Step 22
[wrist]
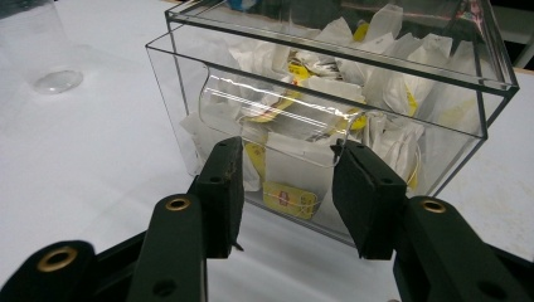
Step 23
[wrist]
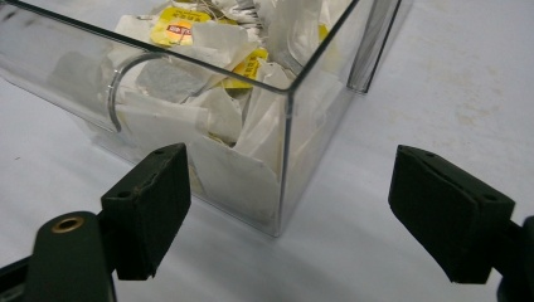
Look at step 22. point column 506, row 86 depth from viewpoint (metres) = 0.095
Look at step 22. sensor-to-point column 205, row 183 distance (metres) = 0.072
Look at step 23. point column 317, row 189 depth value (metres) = 0.160
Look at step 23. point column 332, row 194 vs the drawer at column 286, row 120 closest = drawer at column 286, row 120
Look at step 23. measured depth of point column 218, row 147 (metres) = 0.104
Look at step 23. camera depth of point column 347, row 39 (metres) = 0.142
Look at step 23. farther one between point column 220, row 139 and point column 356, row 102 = point column 356, row 102
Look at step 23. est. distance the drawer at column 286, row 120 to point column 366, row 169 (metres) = 0.086
